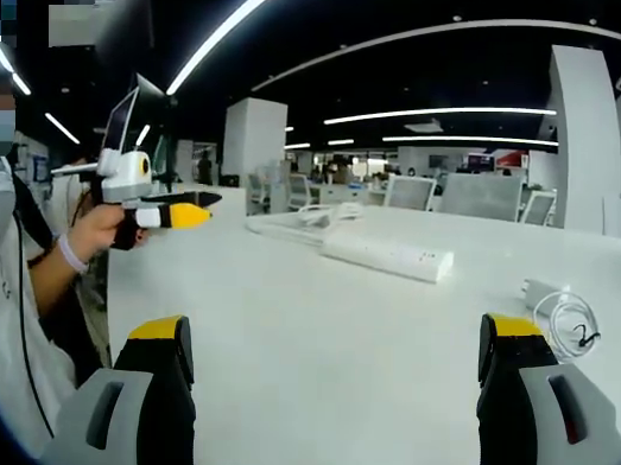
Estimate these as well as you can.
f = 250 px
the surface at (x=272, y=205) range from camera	429 cm.
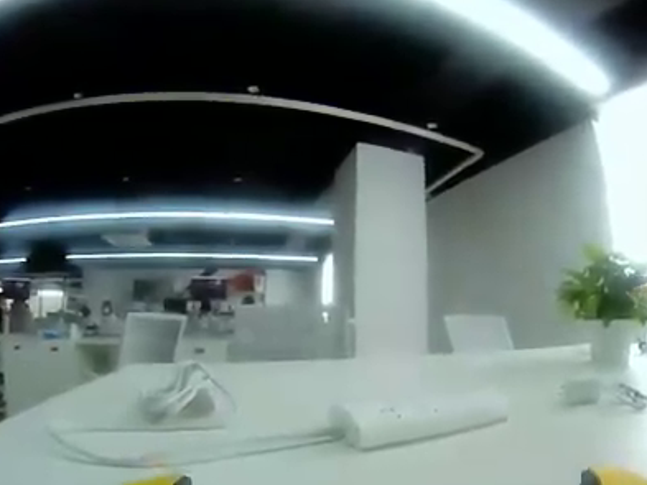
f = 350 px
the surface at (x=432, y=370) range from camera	79 cm.
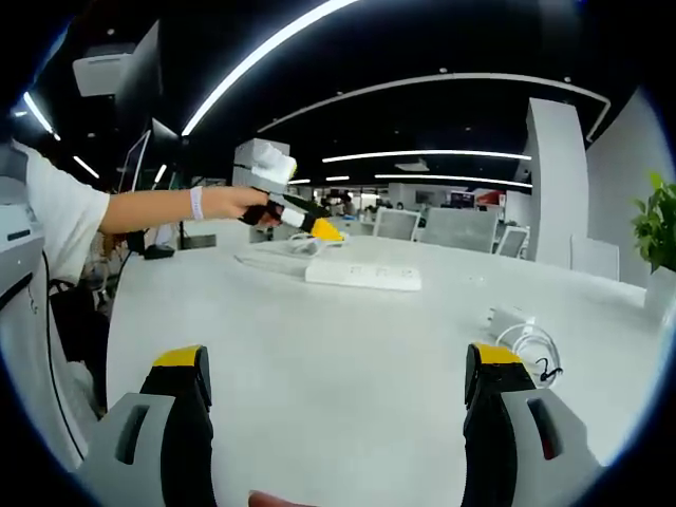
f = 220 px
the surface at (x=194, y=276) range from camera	37 cm.
